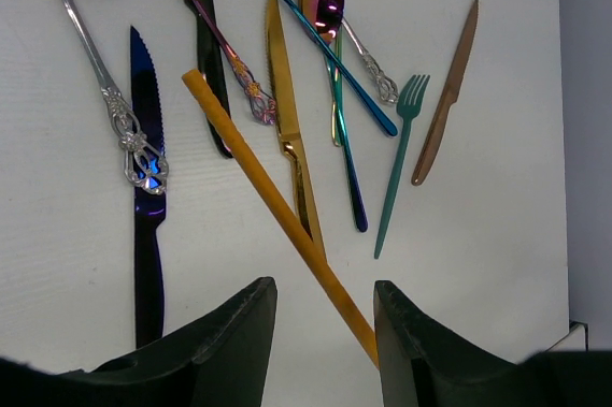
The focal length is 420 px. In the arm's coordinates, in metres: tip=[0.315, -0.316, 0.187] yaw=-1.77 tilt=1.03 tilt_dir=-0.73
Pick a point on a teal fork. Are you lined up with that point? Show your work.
Teal fork: pixel (396, 169)
Going straight down, the gripper lands at: (324, 287)
Gap right in the image ≈ 0.195 m
Gap up in the image ≈ 0.069 m
Image right, in the arm's axes = (cos(yaw), sin(yaw)) = (cos(-1.77), sin(-1.77)) = (-0.198, -0.980)
Image up, in the arm's axes = (-sin(yaw), cos(yaw)) = (0.980, -0.198)
Move = gap right × image right + gap up × image up = 0.195 × (-0.198, -0.980) + 0.069 × (0.980, -0.198) = (0.029, -0.205) m
New position = tip + move = (0.315, -0.316) + (0.029, -0.205) = (0.344, -0.521) m
Length of the move = √(0.029² + (-0.205)²) = 0.207 m
Lined up (within 0.02 m)? 0.207 ≥ 0.02, so no
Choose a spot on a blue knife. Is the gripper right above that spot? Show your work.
Blue knife: pixel (145, 222)
Going straight down, the gripper lands at: (324, 287)
Gap right in the image ≈ -0.018 m
Gap up in the image ≈ 0.021 m
Image right, in the arm's axes = (cos(yaw), sin(yaw)) = (cos(-1.77), sin(-1.77)) = (-0.198, -0.980)
Image up, in the arm's axes = (-sin(yaw), cos(yaw)) = (0.980, -0.198)
Move = gap right × image right + gap up × image up = -0.018 × (-0.198, -0.980) + 0.021 × (0.980, -0.198) = (0.024, 0.013) m
New position = tip + move = (0.315, -0.316) + (0.024, 0.013) = (0.339, -0.303) m
Length of the move = √(0.024² + 0.013²) = 0.027 m
Lined up (within 0.02 m)? 0.027 ≥ 0.02, so no
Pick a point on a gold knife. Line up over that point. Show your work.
Gold knife: pixel (288, 136)
Going straight down, the gripper lands at: (324, 287)
Gap right in the image ≈ 0.082 m (measured parallel to the ground, though from here the point appears left of the landing spot)
Gap up in the image ≈ 0.085 m
Image right, in the arm's axes = (cos(yaw), sin(yaw)) = (cos(-1.77), sin(-1.77)) = (-0.198, -0.980)
Image up, in the arm's axes = (-sin(yaw), cos(yaw)) = (0.980, -0.198)
Move = gap right × image right + gap up × image up = 0.082 × (-0.198, -0.980) + 0.085 × (0.980, -0.198) = (0.067, -0.097) m
New position = tip + move = (0.315, -0.316) + (0.067, -0.097) = (0.382, -0.413) m
Length of the move = √(0.067² + (-0.097)²) = 0.118 m
Lined up already (within 0.02 m)? 0.118 ≥ 0.02, so no
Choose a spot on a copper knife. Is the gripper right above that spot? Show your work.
Copper knife: pixel (446, 99)
Going straight down, the gripper lands at: (324, 287)
Gap right in the image ≈ 0.261 m
Gap up in the image ≈ 0.142 m
Image right, in the arm's axes = (cos(yaw), sin(yaw)) = (cos(-1.77), sin(-1.77)) = (-0.198, -0.980)
Image up, in the arm's axes = (-sin(yaw), cos(yaw)) = (0.980, -0.198)
Move = gap right × image right + gap up × image up = 0.261 × (-0.198, -0.980) + 0.142 × (0.980, -0.198) = (0.087, -0.284) m
New position = tip + move = (0.315, -0.316) + (0.087, -0.284) = (0.402, -0.600) m
Length of the move = √(0.087² + (-0.284)²) = 0.297 m
Lined up (within 0.02 m)? 0.297 ≥ 0.02, so no
